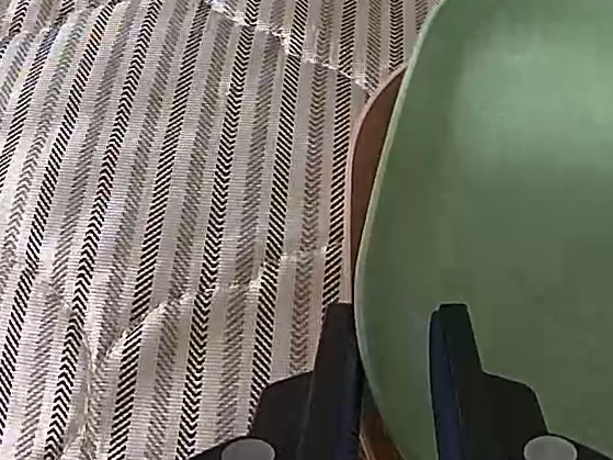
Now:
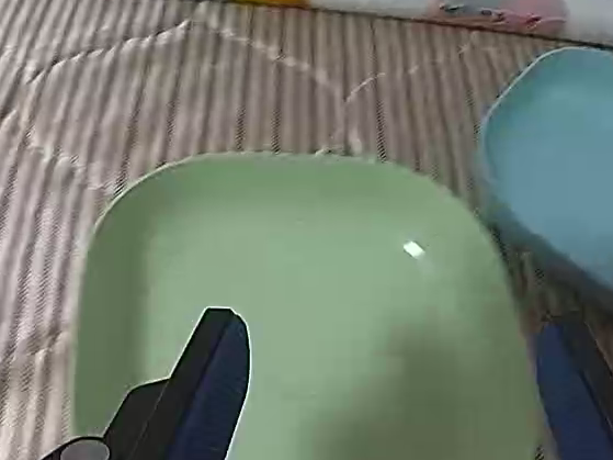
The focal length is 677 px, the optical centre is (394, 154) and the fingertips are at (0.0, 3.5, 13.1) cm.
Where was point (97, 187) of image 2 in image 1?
[313, 62]
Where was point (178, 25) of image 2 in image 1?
out of view
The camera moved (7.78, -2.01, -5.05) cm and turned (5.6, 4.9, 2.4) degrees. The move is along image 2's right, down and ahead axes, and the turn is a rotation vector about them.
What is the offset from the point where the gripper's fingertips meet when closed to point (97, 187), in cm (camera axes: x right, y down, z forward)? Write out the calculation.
Match in image 1: (313, 62)
Lens distortion: too large to triangulate
Depth ≈ 25.7 cm
Right of the camera ≈ -12.1 cm
Down from the camera ≈ 1.3 cm
From the fingertips = (right, down, depth) - fingertips = (-12.1, 1.3, 25.7) - (0.0, 3.5, 13.1) = (-12.1, -2.2, 12.6) cm
Would closing now pinch that exact spot? no
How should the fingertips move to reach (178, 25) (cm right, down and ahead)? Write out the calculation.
Match in image 1: out of view, so can't triangulate
Depth ≈ 32.8 cm
Right of the camera ≈ -11.0 cm
Down from the camera ≈ -6.5 cm
From the fingertips = (right, down, depth) - fingertips = (-11.0, -6.5, 32.8) - (0.0, 3.5, 13.1) = (-11.0, -10.0, 19.7) cm
Would closing now pinch that exact spot? no
